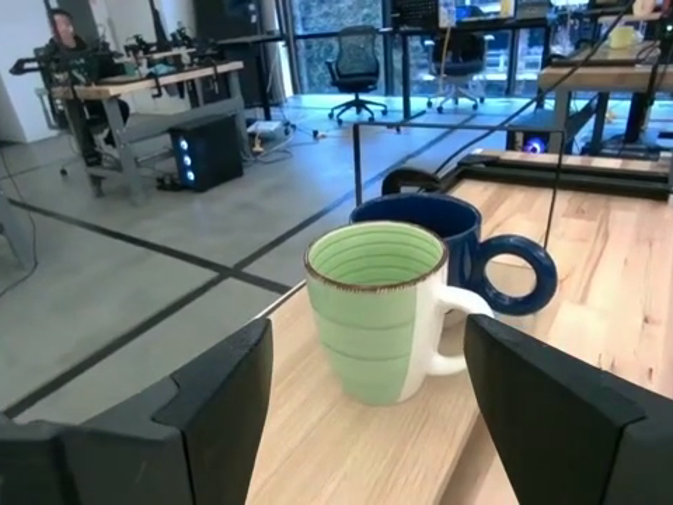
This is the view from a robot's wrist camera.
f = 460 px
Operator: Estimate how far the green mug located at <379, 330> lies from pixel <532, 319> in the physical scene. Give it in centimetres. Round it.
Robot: 26 cm
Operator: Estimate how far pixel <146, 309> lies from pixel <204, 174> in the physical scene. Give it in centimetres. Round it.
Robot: 170 cm
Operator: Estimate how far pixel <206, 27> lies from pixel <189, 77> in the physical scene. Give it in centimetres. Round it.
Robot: 127 cm
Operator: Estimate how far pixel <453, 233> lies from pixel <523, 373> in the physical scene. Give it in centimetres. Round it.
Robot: 32 cm
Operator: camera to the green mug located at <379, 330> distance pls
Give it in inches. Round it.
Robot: 10 in
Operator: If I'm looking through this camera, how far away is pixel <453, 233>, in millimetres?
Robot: 395 mm
